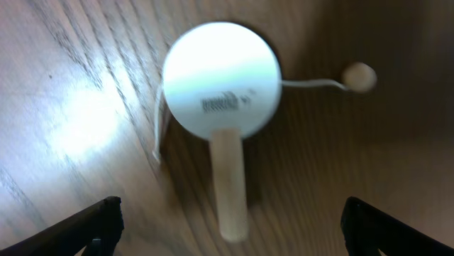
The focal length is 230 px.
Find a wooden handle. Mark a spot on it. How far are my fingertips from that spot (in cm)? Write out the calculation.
Where the fingertips would meet: pixel (226, 210), depth ~ 9.5 cm
Wooden handle: pixel (225, 146), depth ~ 10.7 cm
Ahead = object depth - fingertip depth = 10.7 - 9.5 = 1.2 cm
Right of the fingertips ~ 0.0 cm
Down from the fingertips ~ -2.5 cm
Distance = sqrt(ahead**2 + right**2 + down**2) = sqrt(1.2**2 + 0.0**2 + (-2.5)**2) = 2.8 cm
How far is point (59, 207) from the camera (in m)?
0.127
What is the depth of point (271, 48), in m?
0.104
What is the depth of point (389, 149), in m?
0.127
